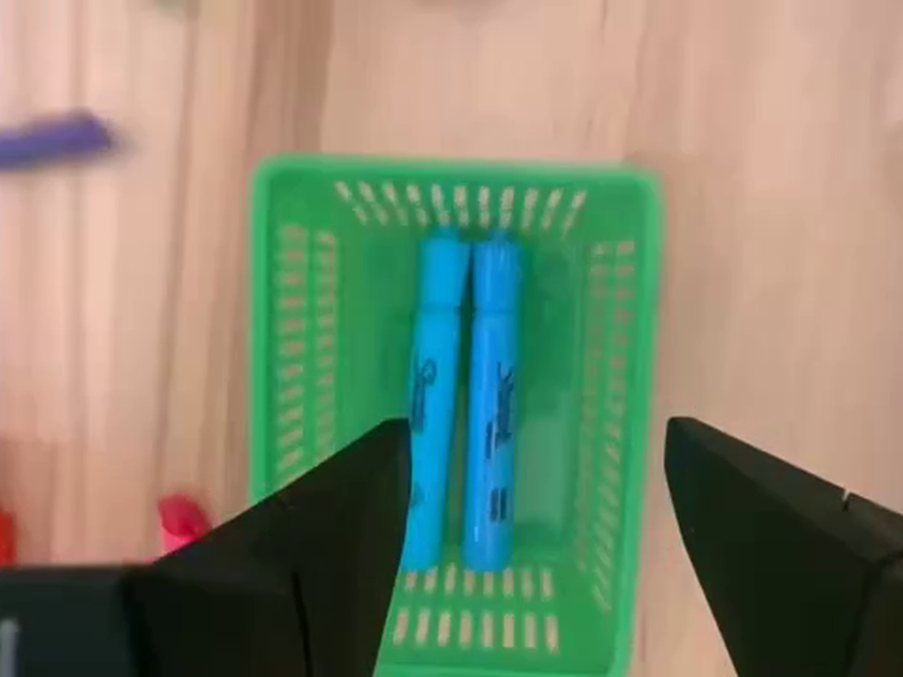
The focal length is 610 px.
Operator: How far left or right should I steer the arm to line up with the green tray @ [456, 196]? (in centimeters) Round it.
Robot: 2cm left.
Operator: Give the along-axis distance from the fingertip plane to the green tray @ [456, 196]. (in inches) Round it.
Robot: 4in.
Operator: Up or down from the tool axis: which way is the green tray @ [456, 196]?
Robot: Up.
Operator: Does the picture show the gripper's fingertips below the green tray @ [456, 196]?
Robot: Yes.
